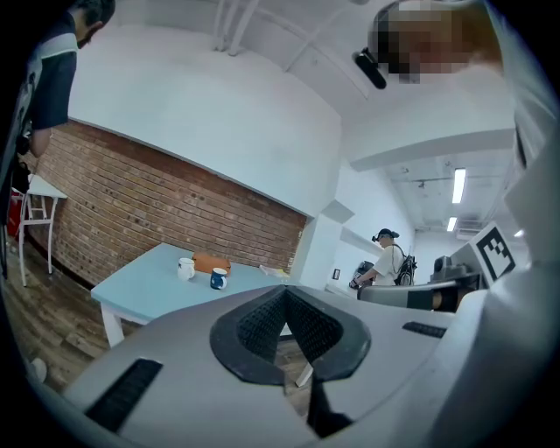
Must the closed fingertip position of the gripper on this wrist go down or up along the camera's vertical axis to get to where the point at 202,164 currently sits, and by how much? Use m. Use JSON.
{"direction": "up", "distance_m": 0.486}

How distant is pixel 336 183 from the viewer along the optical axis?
1.250 meters

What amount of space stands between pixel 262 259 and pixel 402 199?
13.084ft

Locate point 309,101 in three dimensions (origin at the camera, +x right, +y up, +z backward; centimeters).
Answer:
(34.1, 150.9, -128.9)

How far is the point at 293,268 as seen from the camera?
1.380 metres

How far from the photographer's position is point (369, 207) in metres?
1.899

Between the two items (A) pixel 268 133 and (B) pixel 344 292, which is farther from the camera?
(B) pixel 344 292

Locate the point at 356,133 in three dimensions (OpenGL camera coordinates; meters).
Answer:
(0.939, 1.128, -1.348)

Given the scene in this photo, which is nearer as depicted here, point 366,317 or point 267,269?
point 366,317

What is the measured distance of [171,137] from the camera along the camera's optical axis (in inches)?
27.87

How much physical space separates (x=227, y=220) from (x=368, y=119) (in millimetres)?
2012

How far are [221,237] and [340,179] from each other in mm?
1251

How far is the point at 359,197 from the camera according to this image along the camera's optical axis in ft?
4.602

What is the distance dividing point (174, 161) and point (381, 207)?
3.021 meters

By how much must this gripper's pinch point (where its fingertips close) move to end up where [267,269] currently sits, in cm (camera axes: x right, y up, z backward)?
(-14.3, -38.3, -107.0)

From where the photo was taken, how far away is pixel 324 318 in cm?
6.1

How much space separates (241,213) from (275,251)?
0.501 metres

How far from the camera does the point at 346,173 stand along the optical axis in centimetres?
129.3

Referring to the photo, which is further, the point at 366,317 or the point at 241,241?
the point at 241,241

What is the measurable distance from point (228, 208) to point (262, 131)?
2.461 feet

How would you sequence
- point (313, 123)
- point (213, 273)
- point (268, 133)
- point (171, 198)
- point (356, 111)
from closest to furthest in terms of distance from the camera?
point (213, 273) < point (171, 198) < point (268, 133) < point (313, 123) < point (356, 111)

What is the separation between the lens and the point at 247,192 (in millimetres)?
1151

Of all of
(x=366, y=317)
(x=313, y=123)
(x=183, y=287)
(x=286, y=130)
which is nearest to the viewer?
(x=366, y=317)

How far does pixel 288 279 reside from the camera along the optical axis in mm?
1142

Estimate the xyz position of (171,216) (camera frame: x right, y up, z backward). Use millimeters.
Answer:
(-868, 49, -859)

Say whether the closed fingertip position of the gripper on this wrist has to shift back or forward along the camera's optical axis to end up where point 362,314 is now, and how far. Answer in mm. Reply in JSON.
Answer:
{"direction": "back", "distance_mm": 56}

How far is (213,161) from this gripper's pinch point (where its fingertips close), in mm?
1060
